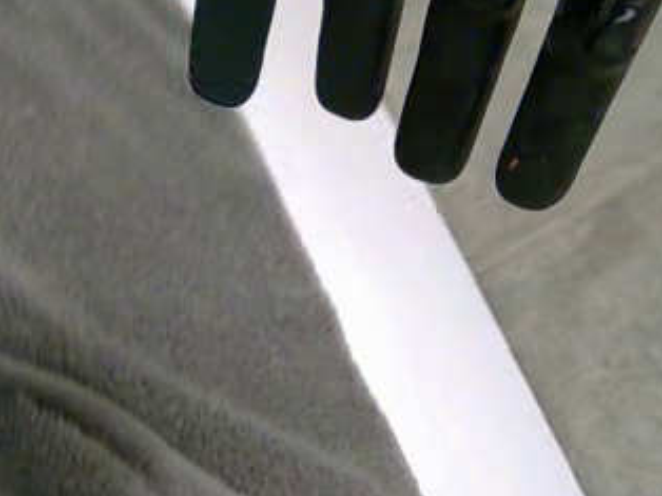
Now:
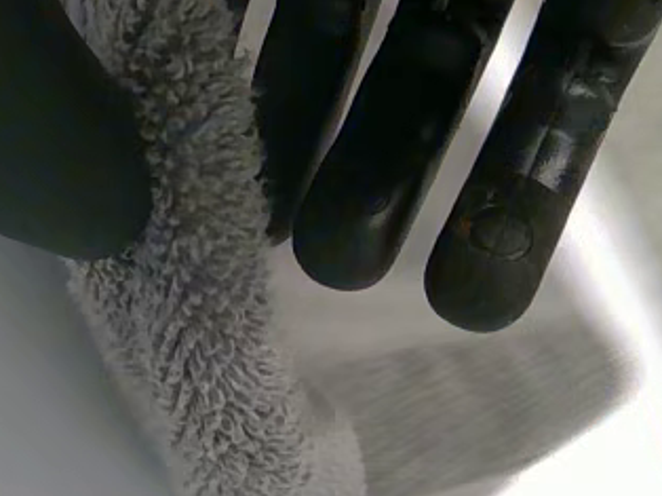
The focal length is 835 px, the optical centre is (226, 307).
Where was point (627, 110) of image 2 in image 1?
[622, 475]
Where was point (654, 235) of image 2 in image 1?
out of view
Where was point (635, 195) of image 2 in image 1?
out of view
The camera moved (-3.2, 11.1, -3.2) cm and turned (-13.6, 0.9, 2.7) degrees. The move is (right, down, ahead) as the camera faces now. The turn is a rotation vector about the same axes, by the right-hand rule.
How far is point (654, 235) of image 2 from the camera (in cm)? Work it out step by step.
In image 1: out of view, so can't triangulate
Depth by eye ≈ 61.0 cm
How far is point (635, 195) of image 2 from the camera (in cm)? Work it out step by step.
In image 1: out of view, so can't triangulate
Depth by eye ≈ 61.5 cm
